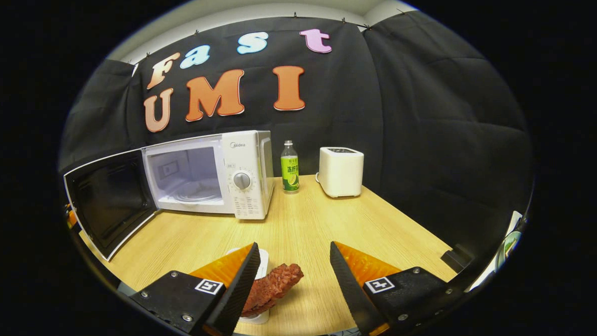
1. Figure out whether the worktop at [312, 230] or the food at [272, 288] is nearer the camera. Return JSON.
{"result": "food"}
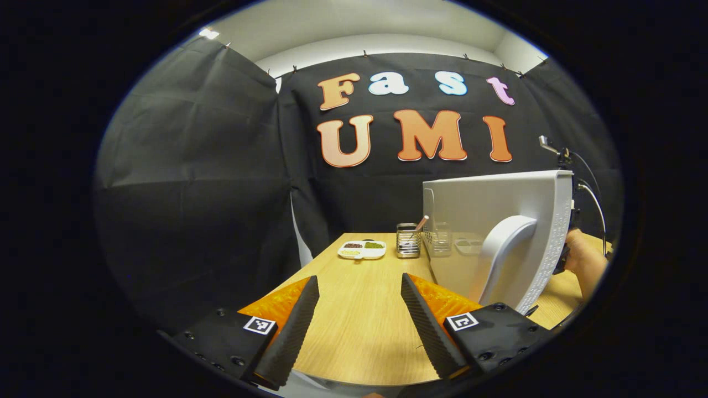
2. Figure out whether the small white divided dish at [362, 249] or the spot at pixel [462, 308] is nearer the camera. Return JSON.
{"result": "spot at pixel [462, 308]"}
